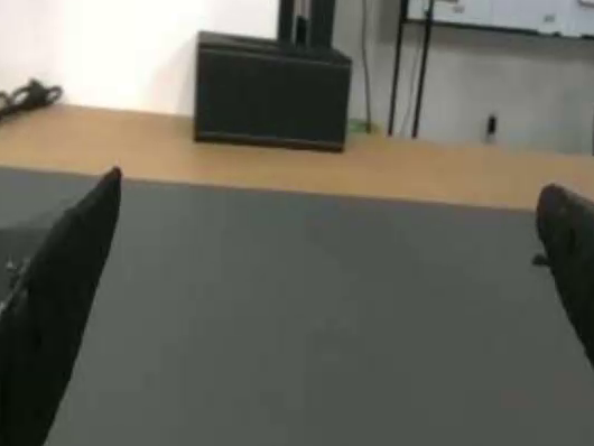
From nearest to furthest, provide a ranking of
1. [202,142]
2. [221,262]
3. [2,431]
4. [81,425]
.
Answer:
[2,431], [81,425], [221,262], [202,142]

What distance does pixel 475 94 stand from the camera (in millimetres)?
3353

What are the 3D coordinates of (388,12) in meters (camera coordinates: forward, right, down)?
(3.102, 0.522, -0.901)

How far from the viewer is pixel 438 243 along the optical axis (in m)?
0.53

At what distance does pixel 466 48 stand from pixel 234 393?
3.24 meters

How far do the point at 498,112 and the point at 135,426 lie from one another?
344.9 cm

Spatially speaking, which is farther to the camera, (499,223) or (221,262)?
(499,223)

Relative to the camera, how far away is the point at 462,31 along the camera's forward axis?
321.7cm

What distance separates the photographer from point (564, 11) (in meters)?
3.12

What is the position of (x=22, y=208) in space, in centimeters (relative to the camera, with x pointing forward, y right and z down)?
(46.9, -23.9, -0.9)

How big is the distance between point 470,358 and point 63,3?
2.174 ft

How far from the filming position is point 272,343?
35.9 cm

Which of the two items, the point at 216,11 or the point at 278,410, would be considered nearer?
the point at 278,410

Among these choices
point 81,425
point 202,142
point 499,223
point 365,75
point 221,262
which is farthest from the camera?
point 365,75

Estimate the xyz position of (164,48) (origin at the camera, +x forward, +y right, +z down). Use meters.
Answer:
(0.791, -0.194, -0.192)

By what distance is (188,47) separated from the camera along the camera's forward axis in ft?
2.61

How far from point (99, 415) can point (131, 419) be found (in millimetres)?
17

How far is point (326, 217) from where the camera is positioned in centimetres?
54.5

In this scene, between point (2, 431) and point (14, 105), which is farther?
point (14, 105)

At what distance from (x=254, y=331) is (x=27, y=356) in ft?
0.93

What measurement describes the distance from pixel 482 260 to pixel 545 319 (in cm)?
8.5

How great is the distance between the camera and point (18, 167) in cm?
54.9

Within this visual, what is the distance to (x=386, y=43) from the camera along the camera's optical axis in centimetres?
315.3
